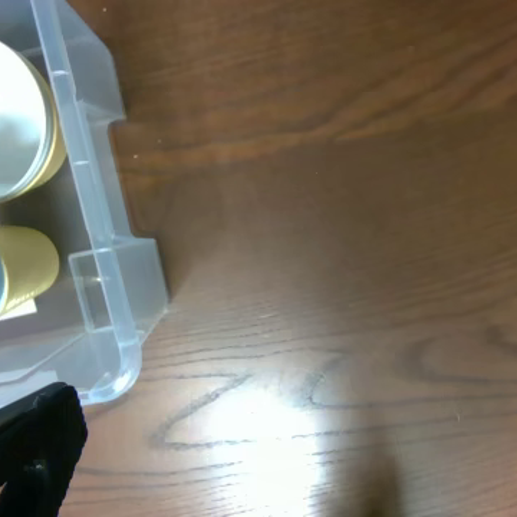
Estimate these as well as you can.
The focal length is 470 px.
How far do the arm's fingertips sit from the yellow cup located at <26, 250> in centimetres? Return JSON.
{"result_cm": 32.4}
